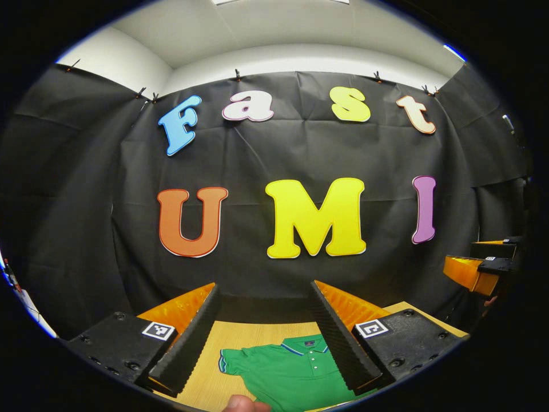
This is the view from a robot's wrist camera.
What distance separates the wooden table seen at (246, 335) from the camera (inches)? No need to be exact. 19 inches
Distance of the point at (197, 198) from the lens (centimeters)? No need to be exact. 63 centimeters
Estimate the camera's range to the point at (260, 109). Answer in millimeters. 684 millimeters
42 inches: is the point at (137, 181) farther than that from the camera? No
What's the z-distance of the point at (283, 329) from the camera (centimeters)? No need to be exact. 52 centimeters
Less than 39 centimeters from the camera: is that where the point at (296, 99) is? No
